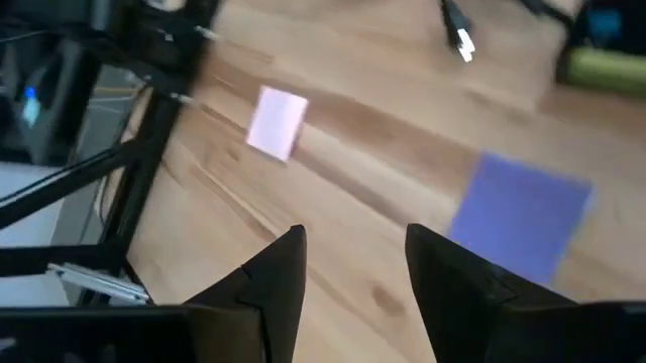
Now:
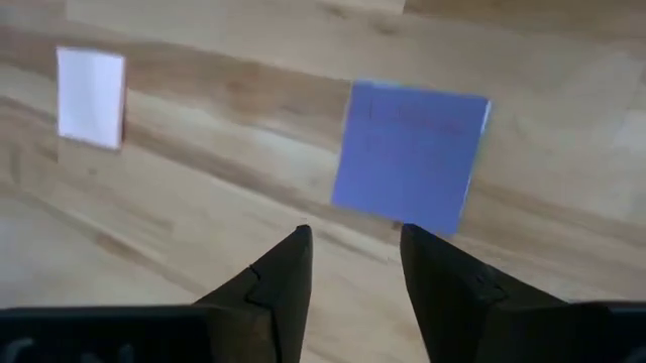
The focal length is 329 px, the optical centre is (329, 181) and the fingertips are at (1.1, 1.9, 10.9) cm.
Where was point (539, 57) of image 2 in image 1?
out of view
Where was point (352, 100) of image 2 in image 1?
[478, 165]
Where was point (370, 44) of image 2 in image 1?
[501, 128]
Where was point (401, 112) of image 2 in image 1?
[517, 182]
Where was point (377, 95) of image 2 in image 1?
[499, 165]
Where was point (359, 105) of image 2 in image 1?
[483, 169]
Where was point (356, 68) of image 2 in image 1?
[487, 142]
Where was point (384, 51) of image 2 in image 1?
[511, 135]
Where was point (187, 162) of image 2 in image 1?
[333, 181]
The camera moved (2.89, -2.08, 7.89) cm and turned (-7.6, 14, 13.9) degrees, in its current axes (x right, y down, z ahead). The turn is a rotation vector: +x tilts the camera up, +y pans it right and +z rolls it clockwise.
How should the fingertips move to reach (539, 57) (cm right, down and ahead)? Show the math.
Same point in image 1: out of view, so can't triangulate
Depth by eye ~ 16.6 cm
Right of the camera = (x - centre x) * depth / focal length = (539 - 329) * 16.6 / 329 = 10.6 cm
Down from the camera = (y - centre y) * depth / focal length = (57 - 181) * 16.6 / 329 = -6.3 cm
From the fingertips = (right, down, depth) - fingertips = (10.6, -6.3, 16.6) - (1.1, 1.9, 10.9) = (9.5, -8.2, 5.7) cm
Between the fingers? no
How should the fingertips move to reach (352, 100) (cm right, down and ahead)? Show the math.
Same point in image 1: (478, 165)
Lens distortion: small
With the camera's turn undone = (478, 165) rotated by (7.6, -14, -13.9) degrees = (379, 99)
Disparity in x = 379 - 352 = 27 px
Pixels from centre = 379 - 329 = 50 px
Depth = (focal length * move right - pixels from centre * move ahead) / disparity = (329 * 2.89 - 50 * 7.89) / 27 = (950.81 - 394.5) / 27 = 556.31 / 27 = 20.6 cm
Right of the camera = (x - centre x) * depth / focal length = (352 - 329) * 20.6 / 329 = 1.4 cm
Down from the camera = (y - centre y) * depth / focal length = (100 - 181) * 20.6 / 329 = -5.1 cm
From the fingertips = (right, down, depth) - fingertips = (1.4, -5.1, 20.6) - (1.1, 1.9, 10.9) = (0.3, -7.0, 9.7) cm
Between the fingers? no
